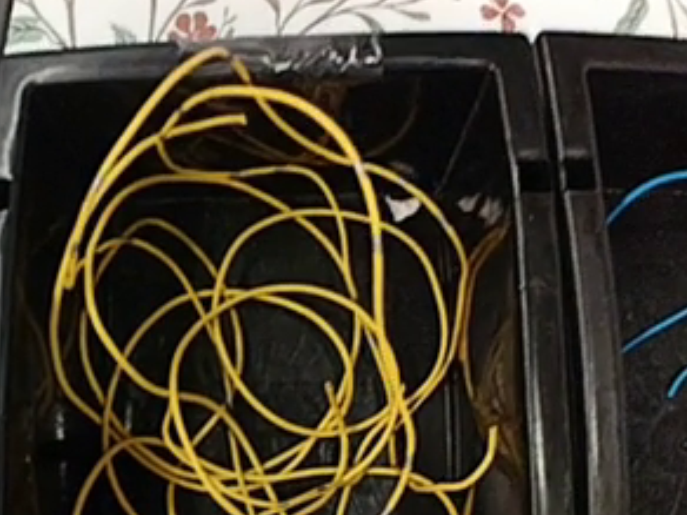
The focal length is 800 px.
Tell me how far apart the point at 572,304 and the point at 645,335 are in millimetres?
86

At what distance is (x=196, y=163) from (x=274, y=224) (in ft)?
0.131

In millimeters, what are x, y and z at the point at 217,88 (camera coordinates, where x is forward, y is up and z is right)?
(167, 36, -26)

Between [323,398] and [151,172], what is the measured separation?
0.078m

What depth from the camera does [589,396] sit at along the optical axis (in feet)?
0.488

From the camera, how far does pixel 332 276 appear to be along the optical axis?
0.752ft

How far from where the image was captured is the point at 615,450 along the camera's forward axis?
14.7 cm

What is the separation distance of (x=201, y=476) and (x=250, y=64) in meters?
0.109

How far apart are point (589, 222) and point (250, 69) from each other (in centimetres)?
7.7

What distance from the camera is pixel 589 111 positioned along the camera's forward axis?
0.165m

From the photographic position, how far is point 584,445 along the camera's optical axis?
0.147 metres

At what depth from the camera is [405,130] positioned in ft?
0.616

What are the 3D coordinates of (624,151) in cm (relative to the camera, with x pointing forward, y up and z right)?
(19.3, 2.6, 7.1)

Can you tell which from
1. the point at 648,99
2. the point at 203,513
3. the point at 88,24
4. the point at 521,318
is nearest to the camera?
the point at 521,318

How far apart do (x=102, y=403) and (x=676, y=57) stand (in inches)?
6.38

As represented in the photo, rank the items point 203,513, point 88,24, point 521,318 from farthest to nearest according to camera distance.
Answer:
point 88,24
point 203,513
point 521,318

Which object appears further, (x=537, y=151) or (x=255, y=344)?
(x=255, y=344)

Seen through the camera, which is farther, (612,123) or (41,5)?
(41,5)

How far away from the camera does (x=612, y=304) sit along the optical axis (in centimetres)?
15.5

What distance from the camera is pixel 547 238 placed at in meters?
0.157

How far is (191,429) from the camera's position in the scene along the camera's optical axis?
0.215m

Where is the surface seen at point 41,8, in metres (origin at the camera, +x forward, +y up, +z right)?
(0.255, 0.088, -0.102)

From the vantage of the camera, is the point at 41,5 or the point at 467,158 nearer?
the point at 467,158
